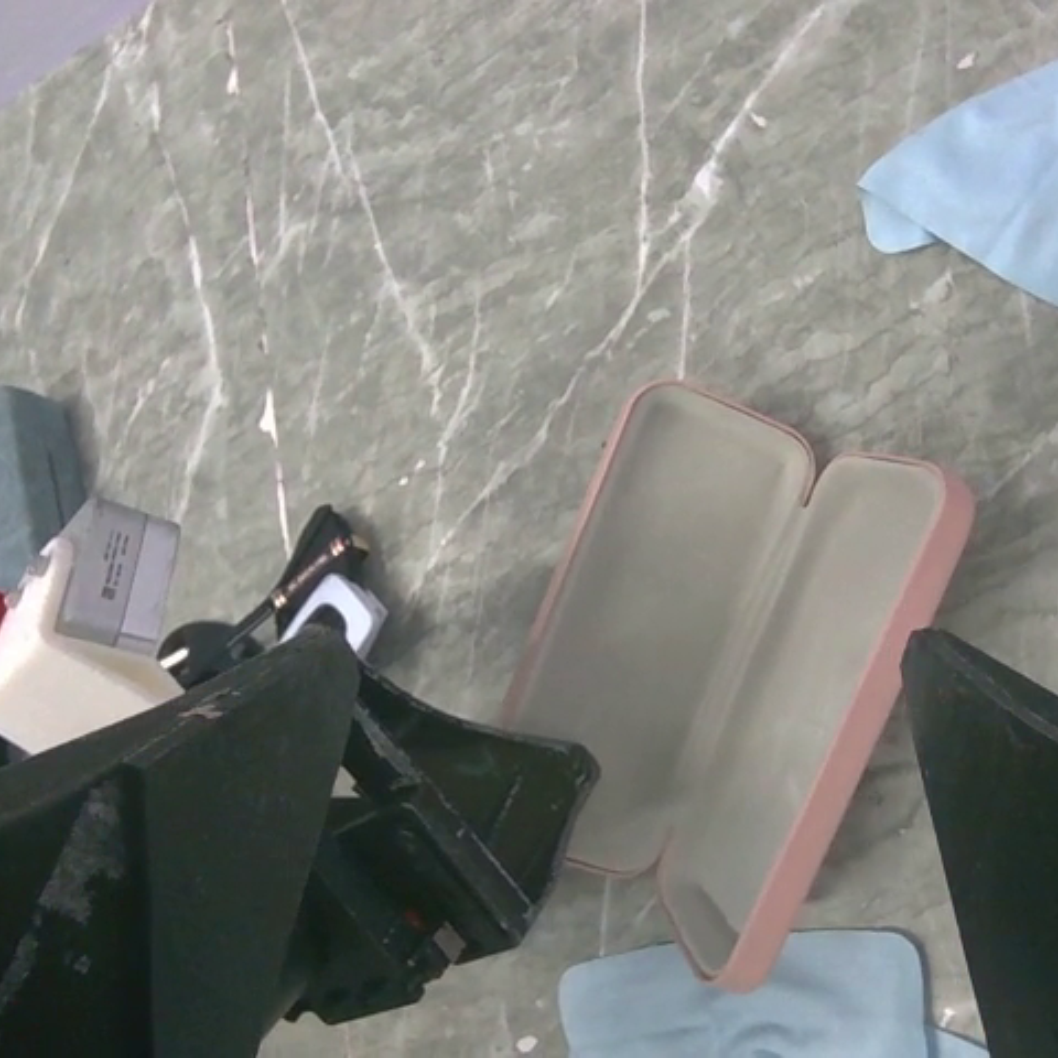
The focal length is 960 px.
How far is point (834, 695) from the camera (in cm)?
28.6
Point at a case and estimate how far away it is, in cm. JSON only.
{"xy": [752, 574], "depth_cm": 33.6}
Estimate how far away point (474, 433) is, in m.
0.401
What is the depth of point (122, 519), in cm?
25.2
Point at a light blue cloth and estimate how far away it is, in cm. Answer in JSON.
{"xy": [836, 1003], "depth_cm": 30.6}
